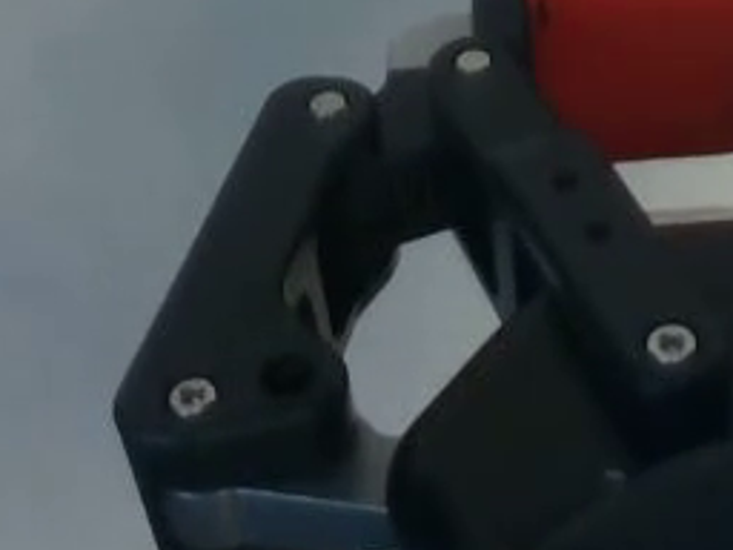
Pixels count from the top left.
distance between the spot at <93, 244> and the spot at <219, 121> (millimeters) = 50
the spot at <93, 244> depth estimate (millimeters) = 417
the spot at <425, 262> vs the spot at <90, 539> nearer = spot at <425, 262>
